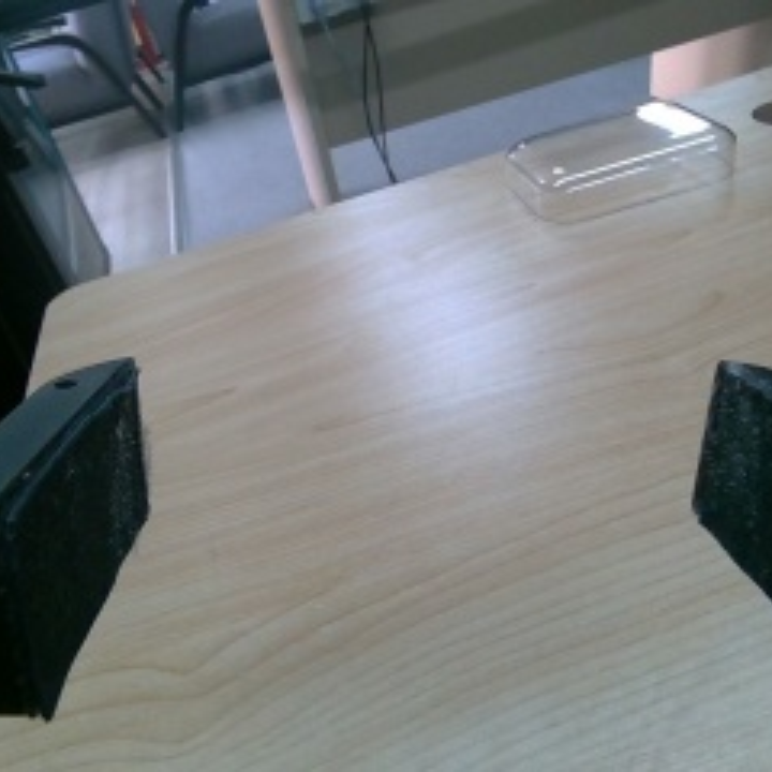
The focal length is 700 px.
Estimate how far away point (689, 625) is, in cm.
22.7
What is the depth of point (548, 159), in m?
0.470
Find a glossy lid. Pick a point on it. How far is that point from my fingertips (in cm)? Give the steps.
Where the fingertips would meet: pixel (413, 398), depth ≈ 11.2 cm
Glossy lid: pixel (622, 156), depth ≈ 44.5 cm
Forward = object depth - fingertip depth = 44.5 - 11.2 = 33.3 cm
Right of the fingertips ≈ 16.4 cm
Down from the fingertips ≈ -14.9 cm
Distance = sqrt(forward^2 + right^2 + down^2) = sqrt(33.3^2 + 16.4^2 + (-14.9)^2) = 40.0 cm
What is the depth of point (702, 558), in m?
0.245
